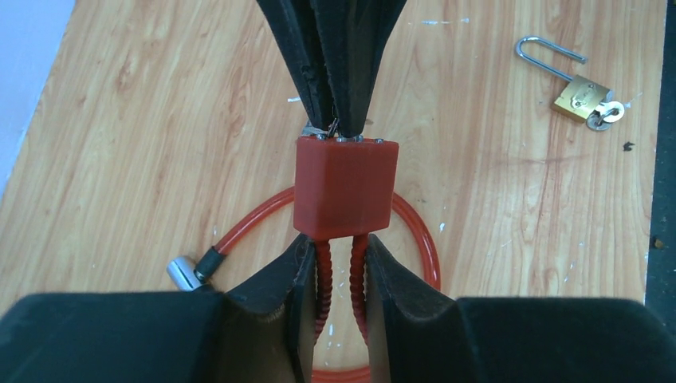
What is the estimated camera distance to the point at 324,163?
0.098 meters

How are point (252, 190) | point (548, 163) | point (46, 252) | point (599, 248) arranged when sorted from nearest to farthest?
point (599, 248) < point (548, 163) < point (252, 190) < point (46, 252)

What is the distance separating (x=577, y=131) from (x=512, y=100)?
5.3 centimetres

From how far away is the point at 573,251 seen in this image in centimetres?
24.6

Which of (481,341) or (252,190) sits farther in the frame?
(252,190)

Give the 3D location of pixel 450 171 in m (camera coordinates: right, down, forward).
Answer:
(0.089, -0.019, 0.286)

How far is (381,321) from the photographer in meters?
0.083

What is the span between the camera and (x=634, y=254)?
23.5 centimetres

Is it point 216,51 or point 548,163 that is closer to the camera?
point 548,163

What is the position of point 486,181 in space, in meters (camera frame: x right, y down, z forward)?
(0.114, -0.011, 0.275)

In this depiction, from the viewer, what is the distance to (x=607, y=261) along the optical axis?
23.9 centimetres

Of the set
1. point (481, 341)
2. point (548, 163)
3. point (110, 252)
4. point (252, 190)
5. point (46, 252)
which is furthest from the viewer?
point (46, 252)

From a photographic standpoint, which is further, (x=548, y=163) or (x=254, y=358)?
(x=548, y=163)

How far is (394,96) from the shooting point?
31.6 cm

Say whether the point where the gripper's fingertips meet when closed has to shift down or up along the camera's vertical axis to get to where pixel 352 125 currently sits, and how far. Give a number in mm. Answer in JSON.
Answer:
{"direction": "up", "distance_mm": 38}

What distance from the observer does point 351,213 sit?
0.345 feet

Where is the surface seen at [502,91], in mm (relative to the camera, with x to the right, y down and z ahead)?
(133, -87, 286)

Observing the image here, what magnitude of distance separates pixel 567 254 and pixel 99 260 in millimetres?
459

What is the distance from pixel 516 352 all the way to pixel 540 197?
267 millimetres

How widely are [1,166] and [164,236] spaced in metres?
0.296

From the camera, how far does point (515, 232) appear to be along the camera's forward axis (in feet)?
0.856

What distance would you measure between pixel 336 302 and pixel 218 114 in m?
0.237

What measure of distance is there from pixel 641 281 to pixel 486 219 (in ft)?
0.346

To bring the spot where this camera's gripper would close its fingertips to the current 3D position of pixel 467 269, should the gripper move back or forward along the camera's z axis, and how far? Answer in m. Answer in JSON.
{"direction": "forward", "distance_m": 0.116}

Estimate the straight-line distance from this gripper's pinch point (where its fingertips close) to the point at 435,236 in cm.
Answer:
15.0

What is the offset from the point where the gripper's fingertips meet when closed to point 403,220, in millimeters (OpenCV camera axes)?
(51, 3, 140)

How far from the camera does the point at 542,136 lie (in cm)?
26.9
